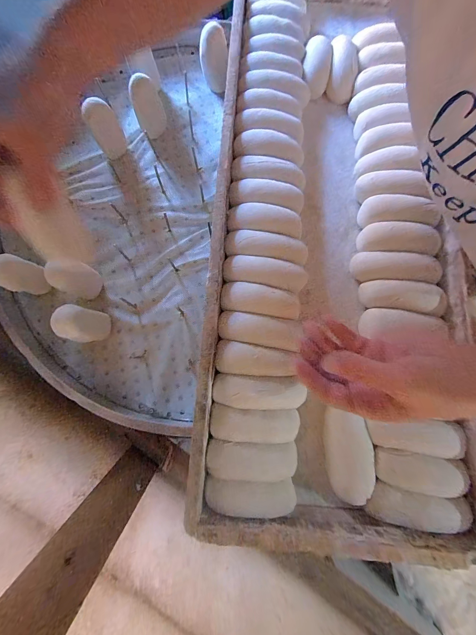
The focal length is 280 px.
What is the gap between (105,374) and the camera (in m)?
0.437

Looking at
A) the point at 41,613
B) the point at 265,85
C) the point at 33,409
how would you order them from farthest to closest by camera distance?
the point at 33,409 → the point at 265,85 → the point at 41,613

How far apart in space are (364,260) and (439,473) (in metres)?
0.234

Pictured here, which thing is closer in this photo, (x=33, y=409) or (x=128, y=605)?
(x=128, y=605)

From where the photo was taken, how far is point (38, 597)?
236 mm

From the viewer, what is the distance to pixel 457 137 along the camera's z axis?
195mm

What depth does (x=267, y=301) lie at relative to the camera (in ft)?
1.058

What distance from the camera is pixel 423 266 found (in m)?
0.323

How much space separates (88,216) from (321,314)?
1.315 feet

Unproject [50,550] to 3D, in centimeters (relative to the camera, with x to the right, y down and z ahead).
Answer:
(-16.5, 19.7, 27.1)

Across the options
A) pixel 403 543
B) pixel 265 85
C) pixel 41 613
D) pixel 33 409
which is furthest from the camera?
pixel 33 409

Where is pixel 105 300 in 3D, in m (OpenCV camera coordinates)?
(-0.213, -0.036, 0.443)

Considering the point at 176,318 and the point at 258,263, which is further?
the point at 176,318

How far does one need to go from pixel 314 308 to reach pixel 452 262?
167 millimetres

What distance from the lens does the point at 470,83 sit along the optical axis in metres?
0.164

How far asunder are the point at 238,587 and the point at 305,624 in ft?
0.345

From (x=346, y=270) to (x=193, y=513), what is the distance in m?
0.319

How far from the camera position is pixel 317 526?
0.300 metres

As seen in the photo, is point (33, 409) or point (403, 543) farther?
point (33, 409)

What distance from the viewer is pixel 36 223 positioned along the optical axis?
1.369 ft

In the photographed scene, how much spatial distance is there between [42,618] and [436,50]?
0.482 m

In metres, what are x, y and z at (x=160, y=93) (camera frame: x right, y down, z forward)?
(-0.145, -0.422, 0.461)

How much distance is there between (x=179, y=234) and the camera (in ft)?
1.483
